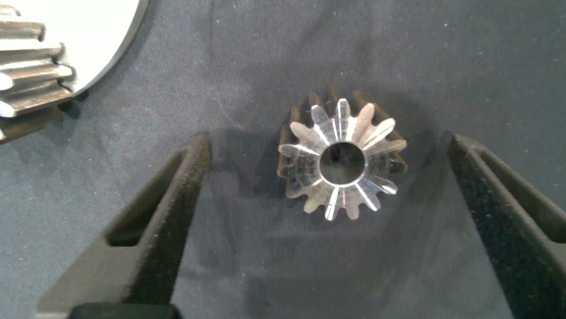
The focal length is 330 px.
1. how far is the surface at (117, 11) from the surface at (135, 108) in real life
3.4 cm
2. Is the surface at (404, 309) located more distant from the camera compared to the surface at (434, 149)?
yes
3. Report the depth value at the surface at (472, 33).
11.2 cm
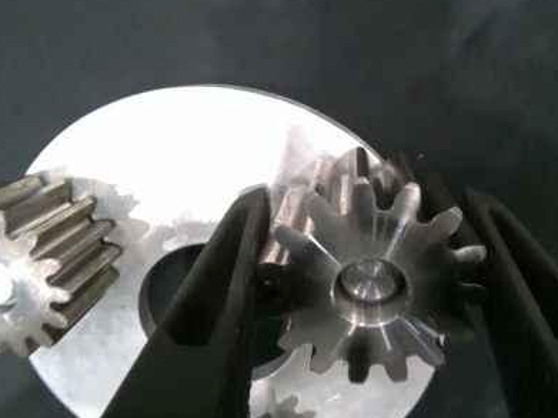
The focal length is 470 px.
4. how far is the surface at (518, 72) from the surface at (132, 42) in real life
10.0 cm
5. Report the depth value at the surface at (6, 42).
13.1 cm
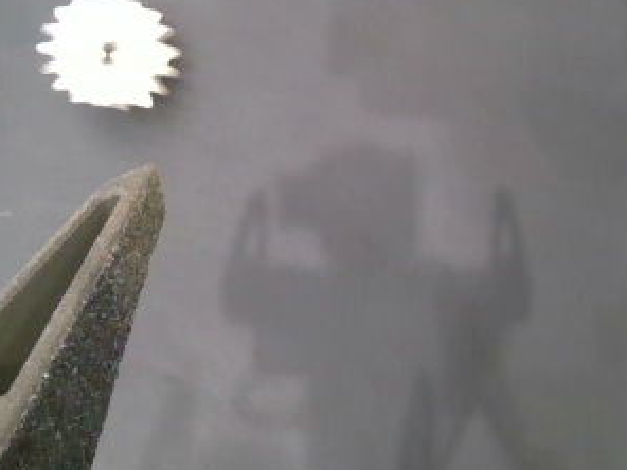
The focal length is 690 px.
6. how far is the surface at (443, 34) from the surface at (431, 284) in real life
10.7 cm
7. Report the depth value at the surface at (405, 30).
28.6 cm
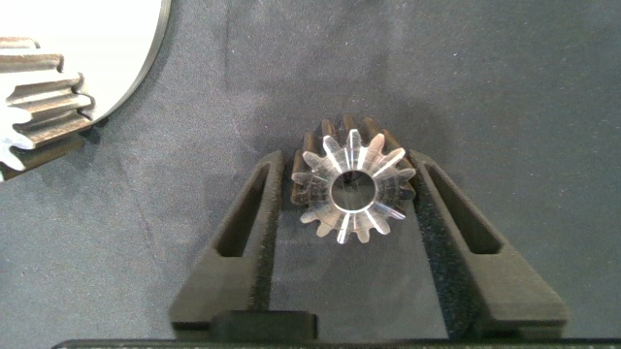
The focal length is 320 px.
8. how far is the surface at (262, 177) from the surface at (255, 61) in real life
4.2 cm
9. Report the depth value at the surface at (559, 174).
12.9 cm
